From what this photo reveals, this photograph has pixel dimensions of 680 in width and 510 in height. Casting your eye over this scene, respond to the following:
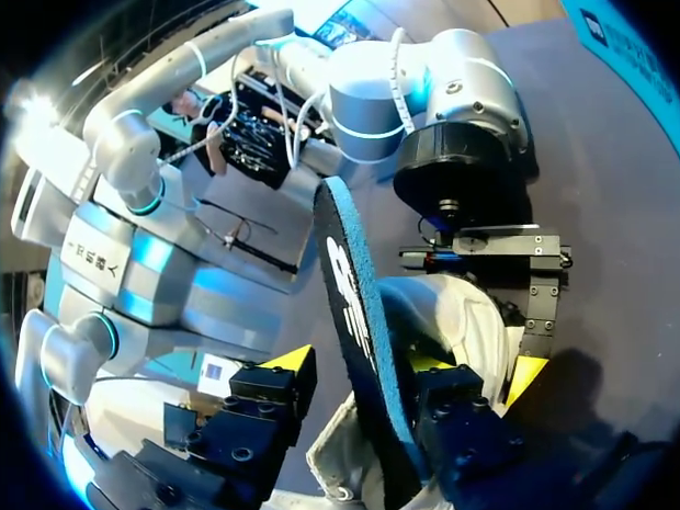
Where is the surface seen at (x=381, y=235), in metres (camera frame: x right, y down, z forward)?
(0.056, -0.027, 0.309)

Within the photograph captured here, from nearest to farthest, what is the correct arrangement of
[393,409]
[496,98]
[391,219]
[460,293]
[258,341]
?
[393,409]
[460,293]
[496,98]
[391,219]
[258,341]

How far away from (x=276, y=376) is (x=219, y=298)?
0.64 meters

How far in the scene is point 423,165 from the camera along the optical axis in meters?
0.10

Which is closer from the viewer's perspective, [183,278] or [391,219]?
[391,219]

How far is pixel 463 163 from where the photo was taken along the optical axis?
0.09 meters

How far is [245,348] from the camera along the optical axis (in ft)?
2.30

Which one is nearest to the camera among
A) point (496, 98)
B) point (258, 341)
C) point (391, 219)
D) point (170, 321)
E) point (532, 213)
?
point (496, 98)

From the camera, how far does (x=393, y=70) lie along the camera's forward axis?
0.16 m

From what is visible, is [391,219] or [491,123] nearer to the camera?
[491,123]

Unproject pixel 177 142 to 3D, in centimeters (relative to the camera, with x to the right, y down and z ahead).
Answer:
(-166.5, -114.5, 169.4)

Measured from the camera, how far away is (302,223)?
2.51m

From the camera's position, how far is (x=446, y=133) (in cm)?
9.1

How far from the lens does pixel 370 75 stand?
172 millimetres

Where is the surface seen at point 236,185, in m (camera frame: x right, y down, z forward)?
(-1.046, -0.694, 2.083)

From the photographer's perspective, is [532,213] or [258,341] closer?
[532,213]

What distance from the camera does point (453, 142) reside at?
0.09m

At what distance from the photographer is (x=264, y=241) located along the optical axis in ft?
7.44

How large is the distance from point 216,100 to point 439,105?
138.9 centimetres

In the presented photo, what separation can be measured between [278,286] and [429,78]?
2.549 feet

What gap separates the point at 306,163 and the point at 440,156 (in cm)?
121.0

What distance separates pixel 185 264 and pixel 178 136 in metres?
2.05

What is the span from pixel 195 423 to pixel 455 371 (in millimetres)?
2634
